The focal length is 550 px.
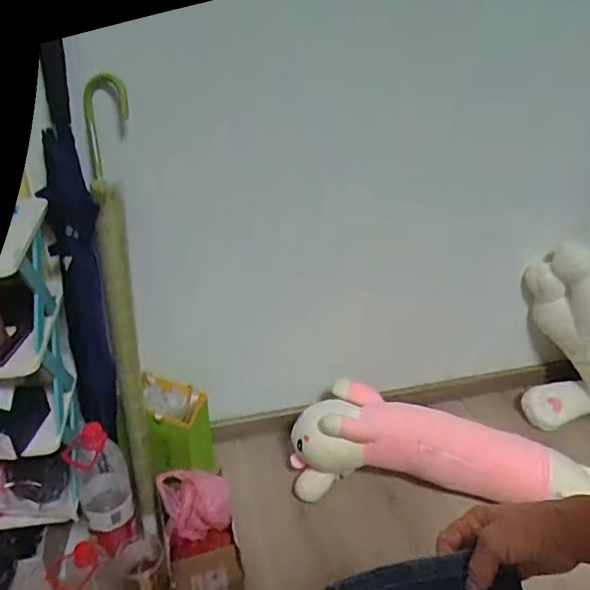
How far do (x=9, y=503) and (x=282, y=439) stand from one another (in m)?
0.605

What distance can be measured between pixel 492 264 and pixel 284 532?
90.9 cm

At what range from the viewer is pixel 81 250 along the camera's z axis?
957 mm

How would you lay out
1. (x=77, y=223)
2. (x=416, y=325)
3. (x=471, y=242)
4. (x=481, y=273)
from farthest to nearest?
1. (x=416, y=325)
2. (x=481, y=273)
3. (x=471, y=242)
4. (x=77, y=223)

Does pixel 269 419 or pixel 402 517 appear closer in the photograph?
pixel 402 517

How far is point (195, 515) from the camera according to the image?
99.2 cm

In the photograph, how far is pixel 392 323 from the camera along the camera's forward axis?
184.2cm

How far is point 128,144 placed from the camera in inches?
38.60

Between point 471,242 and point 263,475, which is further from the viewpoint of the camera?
point 471,242

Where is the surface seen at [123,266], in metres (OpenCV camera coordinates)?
(-0.309, -0.052, 0.991)

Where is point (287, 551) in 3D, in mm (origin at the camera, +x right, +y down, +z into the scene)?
(-16, 504, 1082)

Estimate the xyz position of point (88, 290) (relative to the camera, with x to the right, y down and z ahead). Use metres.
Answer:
(-0.369, -0.008, 0.982)

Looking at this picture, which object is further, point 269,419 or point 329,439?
point 269,419

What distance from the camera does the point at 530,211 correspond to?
1.258 metres

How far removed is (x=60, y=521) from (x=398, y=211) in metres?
0.931

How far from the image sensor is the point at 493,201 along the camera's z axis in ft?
3.898

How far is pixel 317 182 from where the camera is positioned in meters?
1.283

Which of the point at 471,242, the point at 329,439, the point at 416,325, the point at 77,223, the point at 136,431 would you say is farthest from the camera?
the point at 416,325

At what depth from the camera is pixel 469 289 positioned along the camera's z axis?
1.683 metres

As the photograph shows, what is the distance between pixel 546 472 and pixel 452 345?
0.773 metres

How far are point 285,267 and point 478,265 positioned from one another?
57.8cm

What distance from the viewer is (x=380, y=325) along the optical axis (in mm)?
1876

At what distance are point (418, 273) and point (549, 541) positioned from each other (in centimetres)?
114.9
